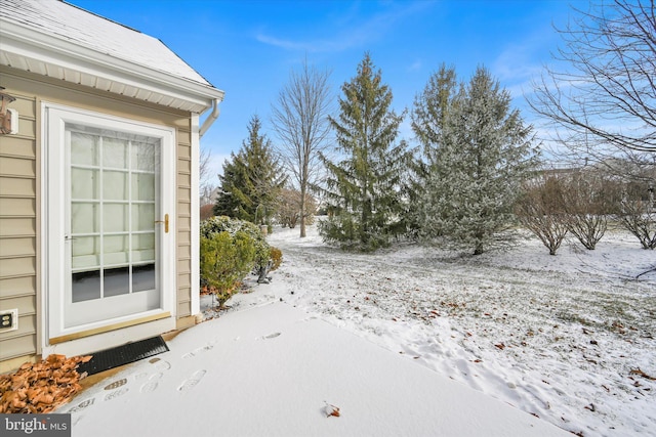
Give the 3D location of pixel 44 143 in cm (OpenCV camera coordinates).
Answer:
(-235, -62, 226)

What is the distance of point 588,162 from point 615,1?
8.43ft

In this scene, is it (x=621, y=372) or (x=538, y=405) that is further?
(x=621, y=372)

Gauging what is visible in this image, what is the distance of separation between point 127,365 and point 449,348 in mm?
2827

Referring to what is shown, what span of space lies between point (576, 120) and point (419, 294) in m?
4.31

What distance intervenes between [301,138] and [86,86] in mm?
11967

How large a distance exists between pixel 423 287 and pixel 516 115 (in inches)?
244

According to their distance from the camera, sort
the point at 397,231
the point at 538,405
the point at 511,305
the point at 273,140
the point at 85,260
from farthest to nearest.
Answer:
the point at 273,140
the point at 397,231
the point at 511,305
the point at 85,260
the point at 538,405

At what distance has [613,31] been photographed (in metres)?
4.43

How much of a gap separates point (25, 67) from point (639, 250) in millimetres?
11337

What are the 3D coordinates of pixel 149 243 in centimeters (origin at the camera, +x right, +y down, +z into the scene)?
(-189, 26, 288)

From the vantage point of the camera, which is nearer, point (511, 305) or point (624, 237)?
point (511, 305)

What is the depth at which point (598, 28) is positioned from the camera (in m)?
4.50

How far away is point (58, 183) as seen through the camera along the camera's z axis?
2.32 metres

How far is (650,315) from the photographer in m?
3.41

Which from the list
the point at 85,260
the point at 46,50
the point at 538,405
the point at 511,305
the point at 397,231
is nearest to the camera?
the point at 538,405

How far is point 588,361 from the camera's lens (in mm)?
2318

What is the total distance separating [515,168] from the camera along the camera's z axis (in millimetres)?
7406

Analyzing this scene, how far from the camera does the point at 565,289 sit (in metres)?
4.70

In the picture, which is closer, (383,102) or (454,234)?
(454,234)

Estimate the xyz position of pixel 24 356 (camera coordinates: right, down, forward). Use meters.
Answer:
(-2.46, 1.12, 2.21)

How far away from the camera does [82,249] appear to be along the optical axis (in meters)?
2.53

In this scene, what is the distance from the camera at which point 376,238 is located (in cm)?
1020
